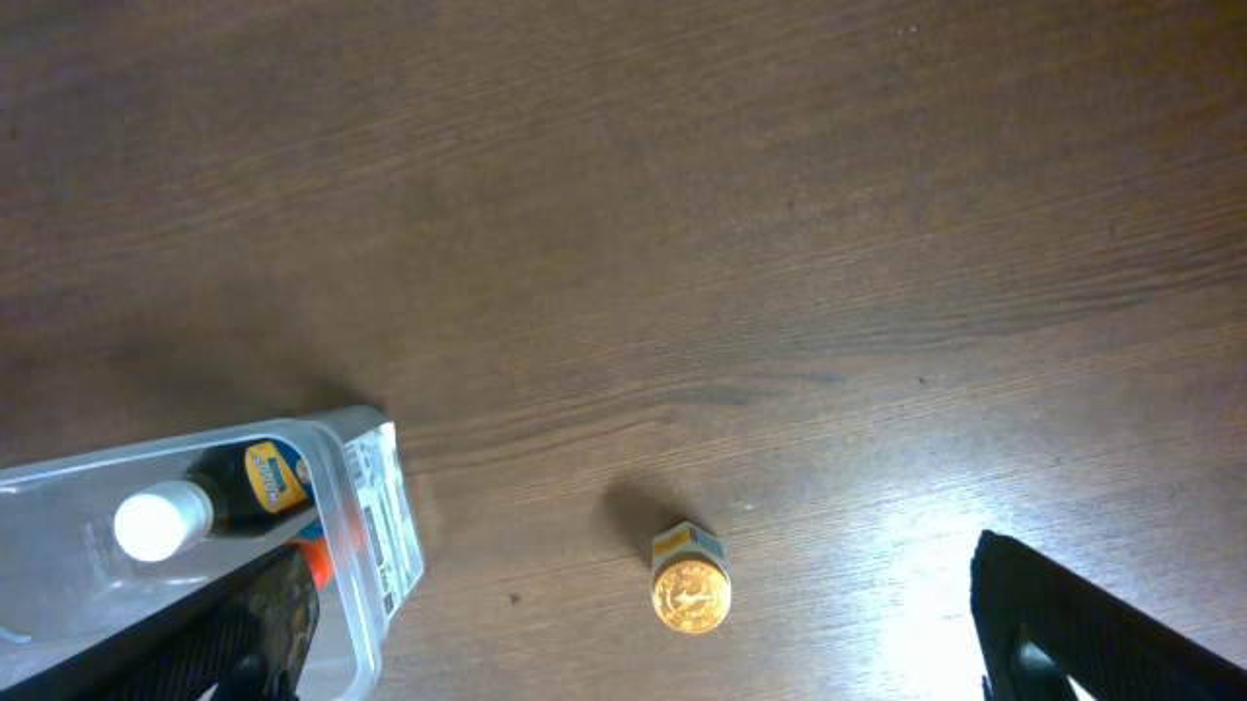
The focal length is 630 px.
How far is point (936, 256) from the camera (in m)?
0.34
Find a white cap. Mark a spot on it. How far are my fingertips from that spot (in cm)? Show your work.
Where the fingertips would meet: pixel (616, 580), depth ≈ 9.5 cm
White cap: pixel (162, 522), depth ≈ 25.6 cm
Forward = object depth − fingertip depth = 25.6 − 9.5 = 16.1 cm
Right of the fingertips ≈ -18.6 cm
Down from the fingertips ≈ 3.6 cm
Distance = √(forward² + right² + down²) = √(16.1² + (-18.6)² + 3.6²) = 24.9 cm
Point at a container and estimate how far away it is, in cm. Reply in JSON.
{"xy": [80, 592], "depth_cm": 39.0}
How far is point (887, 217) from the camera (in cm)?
34.1
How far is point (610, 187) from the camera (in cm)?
34.8
